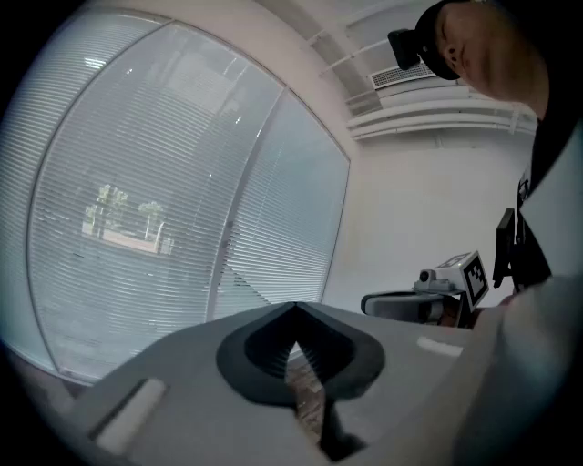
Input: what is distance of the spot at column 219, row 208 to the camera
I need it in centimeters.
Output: The camera is 65.2 cm from the spot at column 219, row 208.
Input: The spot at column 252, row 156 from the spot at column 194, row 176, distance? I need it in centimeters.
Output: 35.1 cm or so.
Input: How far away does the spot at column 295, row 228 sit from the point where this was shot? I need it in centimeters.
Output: Somewhere near 102.8 cm.
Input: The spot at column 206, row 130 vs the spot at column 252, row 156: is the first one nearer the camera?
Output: Yes
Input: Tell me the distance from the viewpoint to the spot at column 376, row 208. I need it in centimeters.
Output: 137.3 cm or so.
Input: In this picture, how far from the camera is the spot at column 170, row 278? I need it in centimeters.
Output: That's 50.3 cm.
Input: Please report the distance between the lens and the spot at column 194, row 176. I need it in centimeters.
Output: Close to 54.8 cm.
